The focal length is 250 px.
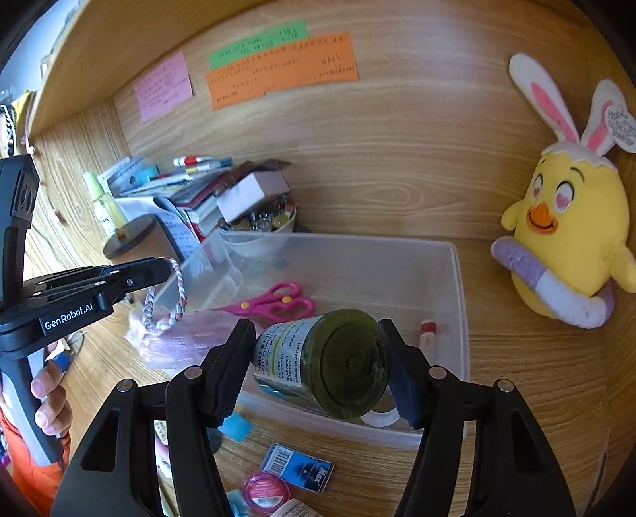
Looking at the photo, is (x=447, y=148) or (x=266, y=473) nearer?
(x=266, y=473)

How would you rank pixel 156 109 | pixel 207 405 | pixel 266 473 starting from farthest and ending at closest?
1. pixel 156 109
2. pixel 266 473
3. pixel 207 405

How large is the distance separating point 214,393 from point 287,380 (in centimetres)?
2.9

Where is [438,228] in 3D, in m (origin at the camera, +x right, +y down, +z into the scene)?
(0.171, -0.049, 0.303)

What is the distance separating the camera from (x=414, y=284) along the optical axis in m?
0.225

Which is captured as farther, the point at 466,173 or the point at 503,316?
the point at 466,173

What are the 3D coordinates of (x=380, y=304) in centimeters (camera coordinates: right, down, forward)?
(6.9, 4.1, 24.4)

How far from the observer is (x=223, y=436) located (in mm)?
163

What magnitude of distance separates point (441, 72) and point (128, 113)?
52.5cm

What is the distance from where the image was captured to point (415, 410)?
6.3 cm

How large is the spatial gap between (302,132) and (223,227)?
16.3 cm

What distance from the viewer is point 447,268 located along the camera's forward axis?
0.187m

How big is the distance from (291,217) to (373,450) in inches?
10.50

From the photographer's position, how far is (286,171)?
0.323m

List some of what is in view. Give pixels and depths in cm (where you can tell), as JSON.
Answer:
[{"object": "small red-capped stick", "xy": [427, 332], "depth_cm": 19.2}, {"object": "blue box", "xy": [298, 467], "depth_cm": 13.3}, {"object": "yellow plush chick", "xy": [569, 239]}, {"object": "dark green jar", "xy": [338, 362], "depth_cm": 8.7}]

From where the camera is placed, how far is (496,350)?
0.567 feet

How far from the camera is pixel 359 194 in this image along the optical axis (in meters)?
0.313

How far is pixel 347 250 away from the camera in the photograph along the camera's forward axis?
0.740ft
